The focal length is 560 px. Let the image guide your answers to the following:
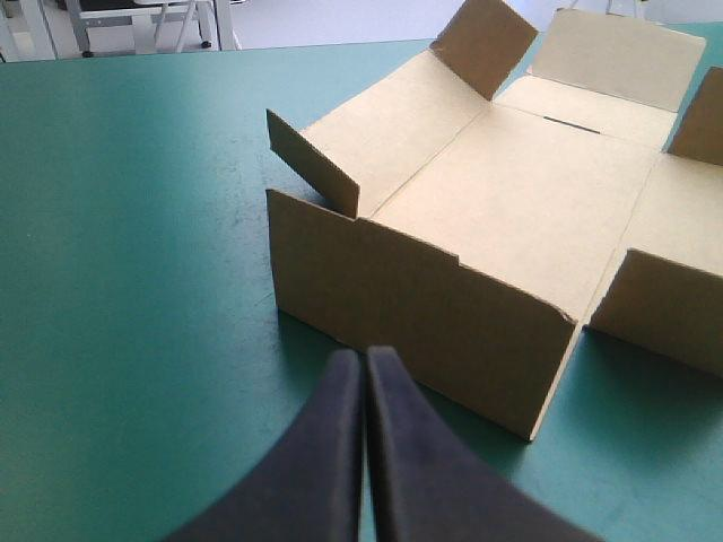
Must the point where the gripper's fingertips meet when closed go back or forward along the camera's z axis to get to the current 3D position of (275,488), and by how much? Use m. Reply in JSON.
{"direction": "back", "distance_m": 0.051}

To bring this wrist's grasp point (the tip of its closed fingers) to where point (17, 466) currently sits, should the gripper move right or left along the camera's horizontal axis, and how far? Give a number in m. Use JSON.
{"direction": "left", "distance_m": 0.176}

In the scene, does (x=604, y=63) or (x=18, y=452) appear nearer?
(x=18, y=452)

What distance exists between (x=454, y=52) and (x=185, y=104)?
29.7 centimetres

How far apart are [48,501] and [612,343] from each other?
0.336 m

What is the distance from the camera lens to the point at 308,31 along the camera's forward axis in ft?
7.359

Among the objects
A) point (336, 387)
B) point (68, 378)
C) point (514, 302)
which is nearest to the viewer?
point (336, 387)

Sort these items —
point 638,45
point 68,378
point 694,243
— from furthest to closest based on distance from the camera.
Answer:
point 638,45, point 694,243, point 68,378

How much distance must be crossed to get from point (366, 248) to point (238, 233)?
177mm

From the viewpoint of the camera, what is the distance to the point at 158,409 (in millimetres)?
318

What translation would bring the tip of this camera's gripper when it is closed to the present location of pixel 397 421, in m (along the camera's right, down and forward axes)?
(0.005, -0.004, -0.034)

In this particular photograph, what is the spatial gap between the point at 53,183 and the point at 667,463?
0.497 meters

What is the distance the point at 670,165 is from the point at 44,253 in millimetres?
537

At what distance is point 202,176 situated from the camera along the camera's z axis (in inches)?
19.91

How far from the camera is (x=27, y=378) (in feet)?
1.088

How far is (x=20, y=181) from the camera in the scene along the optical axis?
19.30 inches

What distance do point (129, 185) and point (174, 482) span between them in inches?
11.36

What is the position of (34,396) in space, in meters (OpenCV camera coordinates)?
(-0.184, 0.088, 0.322)

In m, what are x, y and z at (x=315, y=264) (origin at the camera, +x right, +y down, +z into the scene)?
(-0.024, 0.013, 0.330)

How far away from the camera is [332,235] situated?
0.306m

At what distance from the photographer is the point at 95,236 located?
436 mm

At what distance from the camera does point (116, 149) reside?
538mm

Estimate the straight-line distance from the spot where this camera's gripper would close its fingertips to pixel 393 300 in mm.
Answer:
189

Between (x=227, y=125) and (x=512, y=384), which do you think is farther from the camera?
(x=227, y=125)

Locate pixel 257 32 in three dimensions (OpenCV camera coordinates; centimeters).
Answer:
(-39.2, -83.0, 220.6)

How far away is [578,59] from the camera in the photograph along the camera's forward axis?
1.970 feet

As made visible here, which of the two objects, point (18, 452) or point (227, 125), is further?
point (227, 125)
